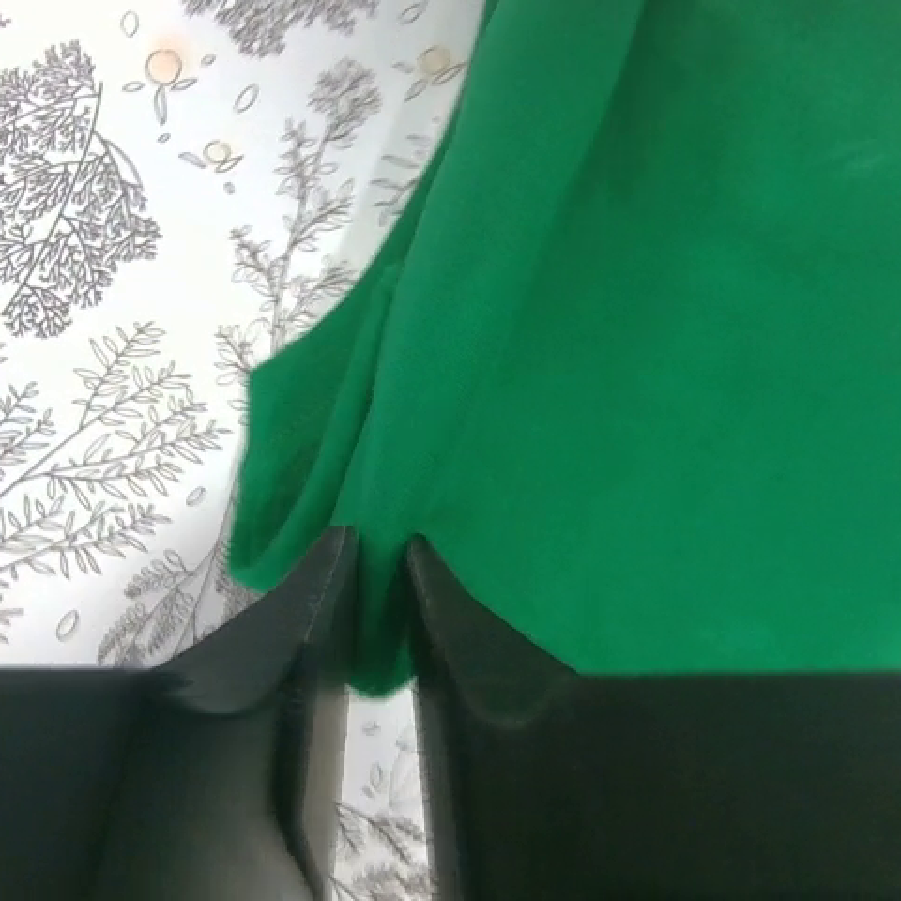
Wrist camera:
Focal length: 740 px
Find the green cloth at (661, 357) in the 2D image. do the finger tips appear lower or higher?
lower

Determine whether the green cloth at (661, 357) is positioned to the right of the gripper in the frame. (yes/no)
yes

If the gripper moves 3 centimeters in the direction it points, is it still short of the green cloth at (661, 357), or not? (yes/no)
yes

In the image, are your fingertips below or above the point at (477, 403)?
below

